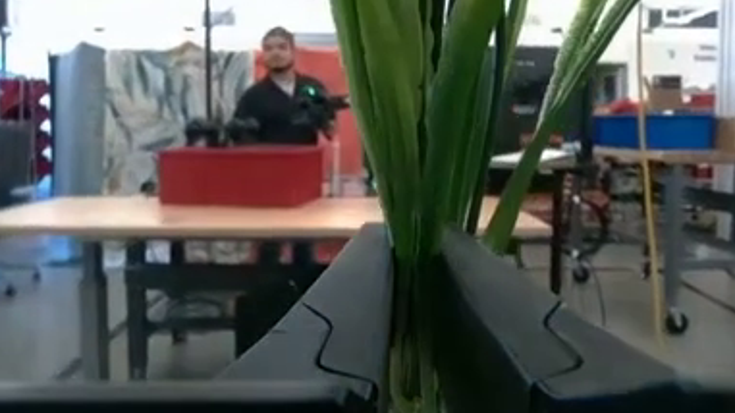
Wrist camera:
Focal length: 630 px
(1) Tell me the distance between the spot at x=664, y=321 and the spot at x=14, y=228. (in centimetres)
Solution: The Euclidean distance from the spot at x=664, y=321 to the spot at x=14, y=228 measures 317.2 centimetres.
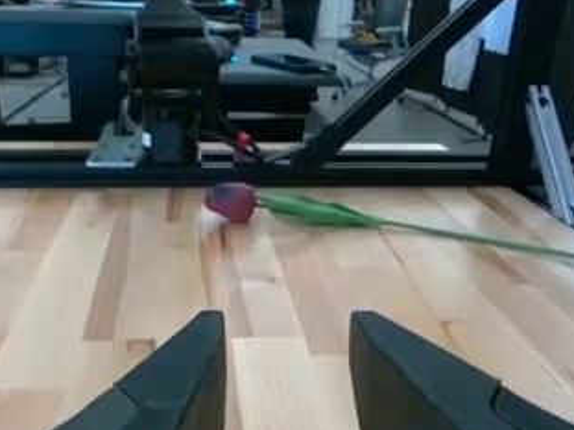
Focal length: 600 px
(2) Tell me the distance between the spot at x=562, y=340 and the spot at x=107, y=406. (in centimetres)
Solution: The Euclidean distance from the spot at x=562, y=340 to the spot at x=107, y=406 measures 36.3 centimetres.
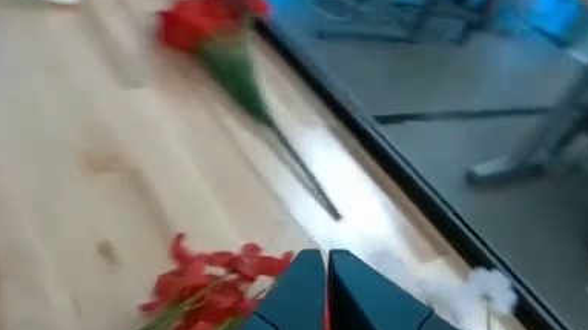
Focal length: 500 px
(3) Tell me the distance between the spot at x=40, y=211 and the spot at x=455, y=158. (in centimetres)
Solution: The Euclidean distance from the spot at x=40, y=211 to the spot at x=455, y=158 measures 222.4 centimetres.
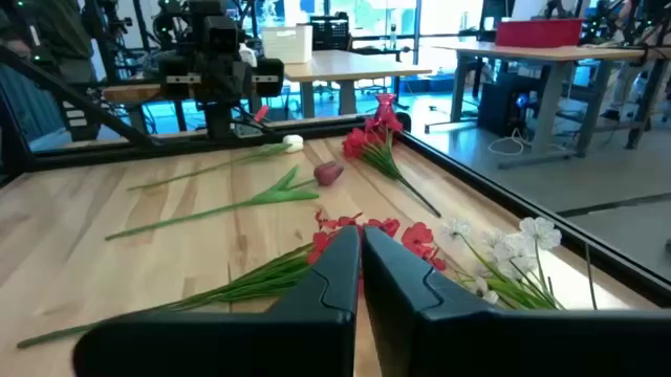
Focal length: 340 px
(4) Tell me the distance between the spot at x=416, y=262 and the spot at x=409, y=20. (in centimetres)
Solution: The Euclidean distance from the spot at x=416, y=262 to the spot at x=409, y=20 measures 474.3 centimetres.
